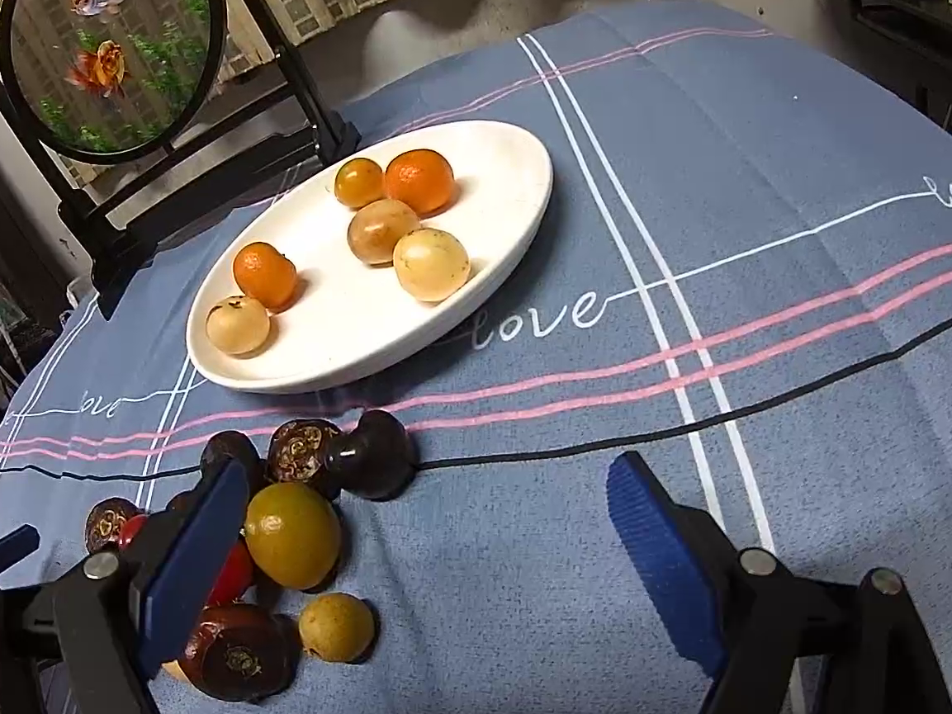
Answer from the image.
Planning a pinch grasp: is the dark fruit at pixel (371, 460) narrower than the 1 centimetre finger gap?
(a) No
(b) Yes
(a) No
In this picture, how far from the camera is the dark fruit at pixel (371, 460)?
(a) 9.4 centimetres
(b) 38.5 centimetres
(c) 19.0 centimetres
(c) 19.0 centimetres
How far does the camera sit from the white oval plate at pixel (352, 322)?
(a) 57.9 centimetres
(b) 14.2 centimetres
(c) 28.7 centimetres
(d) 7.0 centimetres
(c) 28.7 centimetres
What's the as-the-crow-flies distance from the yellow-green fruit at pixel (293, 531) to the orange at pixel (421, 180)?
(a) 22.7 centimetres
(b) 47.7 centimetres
(a) 22.7 centimetres
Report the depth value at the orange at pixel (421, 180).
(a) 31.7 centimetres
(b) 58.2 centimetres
(a) 31.7 centimetres
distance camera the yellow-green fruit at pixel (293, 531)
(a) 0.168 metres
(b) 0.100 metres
(a) 0.168 metres
